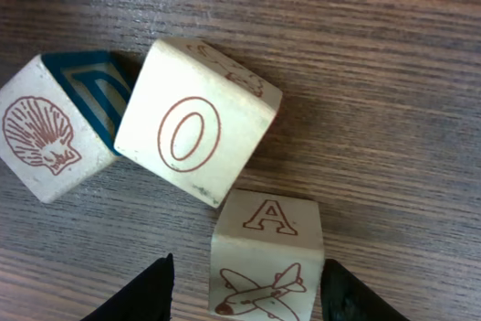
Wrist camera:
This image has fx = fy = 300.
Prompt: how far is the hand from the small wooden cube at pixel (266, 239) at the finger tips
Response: roughly 2.1 cm

